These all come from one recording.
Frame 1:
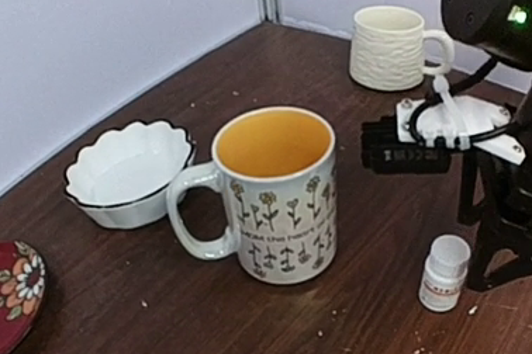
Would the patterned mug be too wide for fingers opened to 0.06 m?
Yes
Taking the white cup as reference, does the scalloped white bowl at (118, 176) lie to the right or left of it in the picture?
Left
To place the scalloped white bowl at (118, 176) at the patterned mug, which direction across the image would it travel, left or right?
Right
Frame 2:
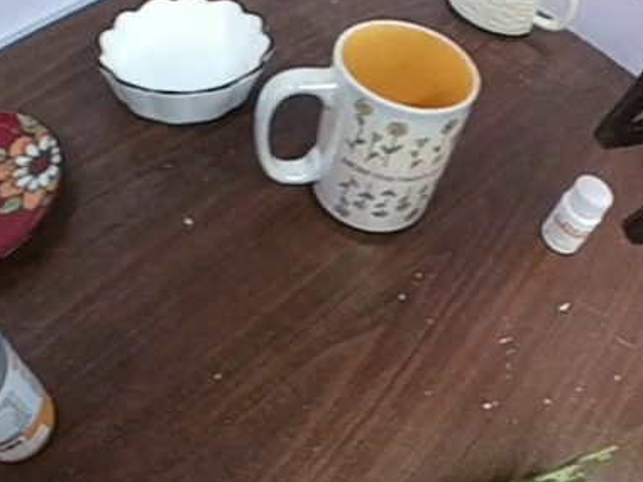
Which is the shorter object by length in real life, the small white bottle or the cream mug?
The small white bottle
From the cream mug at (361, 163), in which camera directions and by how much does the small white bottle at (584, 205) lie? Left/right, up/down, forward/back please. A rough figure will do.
Right: 0.16 m, down: 0.02 m and forward: 0.02 m
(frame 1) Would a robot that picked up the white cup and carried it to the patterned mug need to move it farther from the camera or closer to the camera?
Closer
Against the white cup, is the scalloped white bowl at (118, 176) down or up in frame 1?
Down
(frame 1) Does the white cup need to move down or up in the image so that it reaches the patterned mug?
Down
